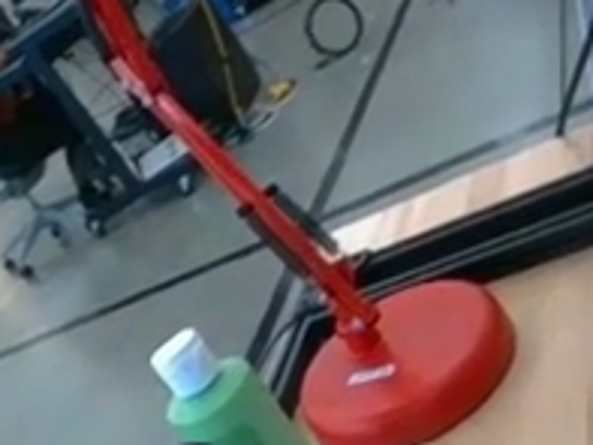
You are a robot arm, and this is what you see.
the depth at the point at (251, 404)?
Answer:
0.48 m
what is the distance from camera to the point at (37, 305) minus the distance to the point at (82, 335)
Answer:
0.55 m
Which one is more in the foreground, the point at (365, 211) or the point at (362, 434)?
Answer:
the point at (362, 434)
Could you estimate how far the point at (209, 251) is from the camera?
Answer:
3.57 m
